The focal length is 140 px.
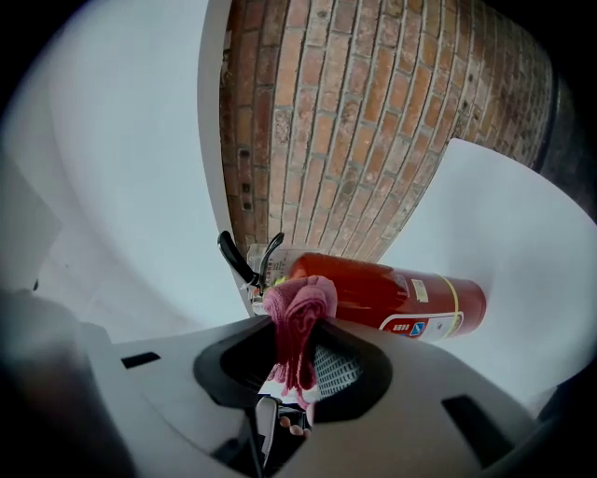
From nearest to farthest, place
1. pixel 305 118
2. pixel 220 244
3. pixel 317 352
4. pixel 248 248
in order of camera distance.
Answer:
pixel 317 352, pixel 220 244, pixel 305 118, pixel 248 248

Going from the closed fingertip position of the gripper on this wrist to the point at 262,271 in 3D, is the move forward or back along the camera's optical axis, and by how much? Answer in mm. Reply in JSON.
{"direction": "forward", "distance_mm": 74}

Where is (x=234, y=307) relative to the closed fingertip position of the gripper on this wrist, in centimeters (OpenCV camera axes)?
(-45.0, 41.1, 88.2)

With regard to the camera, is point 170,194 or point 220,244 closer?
point 220,244

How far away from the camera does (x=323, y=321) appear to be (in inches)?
3.61

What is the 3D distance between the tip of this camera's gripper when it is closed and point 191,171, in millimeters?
420

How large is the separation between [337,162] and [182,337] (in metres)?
0.49

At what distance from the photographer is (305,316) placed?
0.09 m

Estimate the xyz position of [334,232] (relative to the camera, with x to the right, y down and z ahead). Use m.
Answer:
(0.165, -0.057, 0.568)

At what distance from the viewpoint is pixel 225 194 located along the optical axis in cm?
45.2

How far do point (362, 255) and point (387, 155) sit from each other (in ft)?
1.42

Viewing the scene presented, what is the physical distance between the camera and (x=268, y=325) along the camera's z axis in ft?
0.28

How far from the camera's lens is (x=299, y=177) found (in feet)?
1.43

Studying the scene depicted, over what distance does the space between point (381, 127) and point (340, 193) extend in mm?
237

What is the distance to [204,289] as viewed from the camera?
841 millimetres

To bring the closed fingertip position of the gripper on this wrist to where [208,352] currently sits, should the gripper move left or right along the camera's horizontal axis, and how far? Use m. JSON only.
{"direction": "left", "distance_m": 0.032}

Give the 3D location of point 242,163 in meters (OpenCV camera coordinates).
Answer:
(-0.172, -0.279, 0.419)

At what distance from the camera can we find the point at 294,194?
479mm

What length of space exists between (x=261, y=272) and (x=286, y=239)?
455 mm

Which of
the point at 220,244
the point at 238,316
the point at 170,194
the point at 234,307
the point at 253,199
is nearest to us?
the point at 220,244

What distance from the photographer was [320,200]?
0.48m

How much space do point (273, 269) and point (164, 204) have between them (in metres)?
0.51

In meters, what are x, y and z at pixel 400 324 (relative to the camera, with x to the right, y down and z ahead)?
(0.127, 0.093, 0.133)

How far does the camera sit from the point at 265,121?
32.4 centimetres

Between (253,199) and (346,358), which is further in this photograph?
(253,199)

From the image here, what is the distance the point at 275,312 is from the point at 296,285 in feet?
0.08
